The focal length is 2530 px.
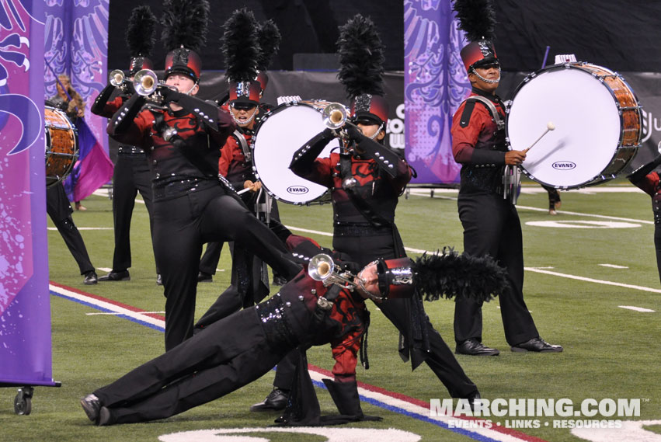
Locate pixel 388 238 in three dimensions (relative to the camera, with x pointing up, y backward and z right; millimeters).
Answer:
(-86, -12656, 292)

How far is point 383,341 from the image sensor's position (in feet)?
53.5

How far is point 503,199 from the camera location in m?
15.5

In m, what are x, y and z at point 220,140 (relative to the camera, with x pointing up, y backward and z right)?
(0.41, -12.89, -0.56)

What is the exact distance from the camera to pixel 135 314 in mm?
18141

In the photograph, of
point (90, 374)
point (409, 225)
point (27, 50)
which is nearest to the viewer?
point (27, 50)

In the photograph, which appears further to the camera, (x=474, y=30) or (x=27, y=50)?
(x=474, y=30)

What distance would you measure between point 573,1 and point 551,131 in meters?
38.3

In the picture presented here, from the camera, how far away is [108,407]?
442 inches

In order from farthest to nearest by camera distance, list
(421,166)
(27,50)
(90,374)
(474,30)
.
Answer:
1. (421,166)
2. (474,30)
3. (90,374)
4. (27,50)

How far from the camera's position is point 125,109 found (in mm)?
12523

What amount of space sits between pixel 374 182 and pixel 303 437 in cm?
211

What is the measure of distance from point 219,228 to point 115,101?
2560 mm

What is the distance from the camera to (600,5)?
53.4 meters

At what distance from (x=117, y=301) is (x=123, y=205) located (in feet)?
8.79

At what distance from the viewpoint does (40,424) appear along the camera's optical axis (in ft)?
37.2

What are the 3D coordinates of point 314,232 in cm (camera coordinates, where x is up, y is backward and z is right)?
(-14, -3058, -19)

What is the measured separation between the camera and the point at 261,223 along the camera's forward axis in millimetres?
12594

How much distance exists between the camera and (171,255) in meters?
12.5

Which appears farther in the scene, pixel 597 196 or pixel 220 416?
pixel 597 196

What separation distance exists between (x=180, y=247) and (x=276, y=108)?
191 inches

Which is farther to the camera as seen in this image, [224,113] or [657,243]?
[657,243]

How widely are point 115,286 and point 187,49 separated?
5864 millimetres
